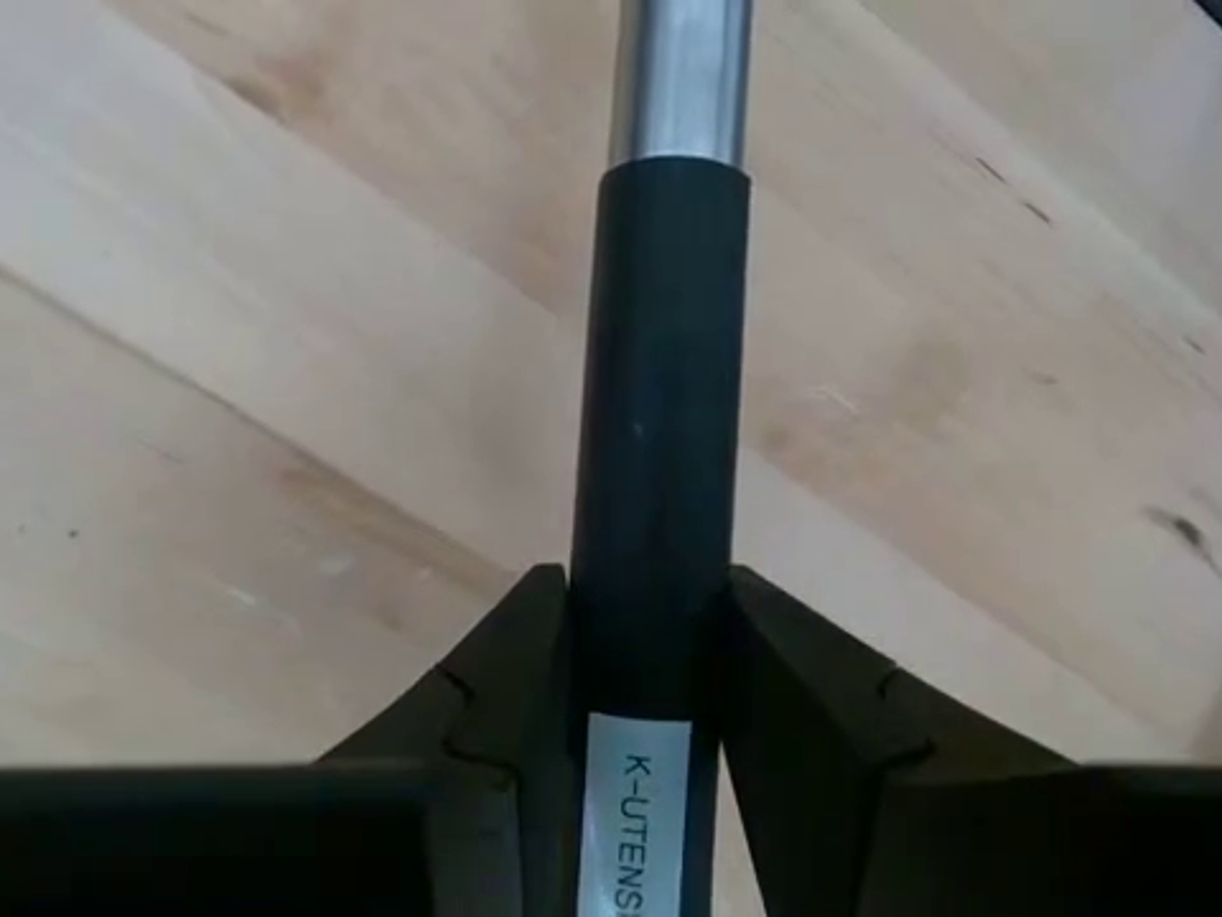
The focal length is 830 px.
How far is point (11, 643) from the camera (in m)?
0.136
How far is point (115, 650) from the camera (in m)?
0.140
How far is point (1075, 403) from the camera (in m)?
0.190
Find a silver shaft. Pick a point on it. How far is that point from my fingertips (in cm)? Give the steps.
Where the fingertips would meet: at (643, 611), depth ~ 11.0 cm
Silver shaft: at (658, 80), depth ~ 10.2 cm
Forward = object depth - fingertip depth = 10.2 - 11.0 = -0.8 cm
Right of the fingertips ~ 0.1 cm
Down from the fingertips ~ -6.7 cm
Straight-line distance = sqrt(forward**2 + right**2 + down**2) = sqrt((-0.8)**2 + 0.1**2 + (-6.7)**2) = 6.7 cm
